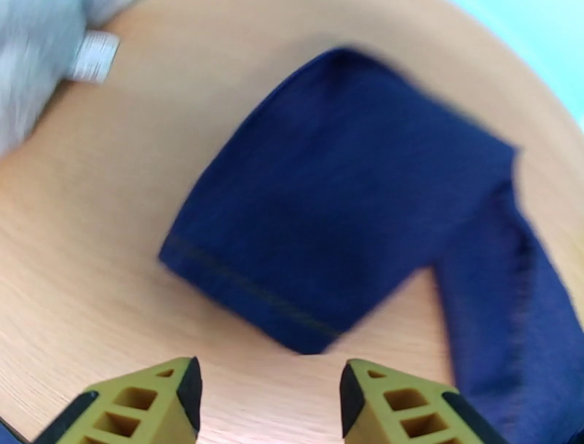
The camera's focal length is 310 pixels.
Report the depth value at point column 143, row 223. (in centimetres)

about 13.0 centimetres

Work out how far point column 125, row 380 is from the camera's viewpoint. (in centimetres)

about 6.9 centimetres

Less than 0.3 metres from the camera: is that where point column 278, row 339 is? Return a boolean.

true

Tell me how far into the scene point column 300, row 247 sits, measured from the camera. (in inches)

about 4.9 inches

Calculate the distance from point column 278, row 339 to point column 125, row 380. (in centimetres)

about 7.1 centimetres

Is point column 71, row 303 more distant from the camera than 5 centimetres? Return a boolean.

true

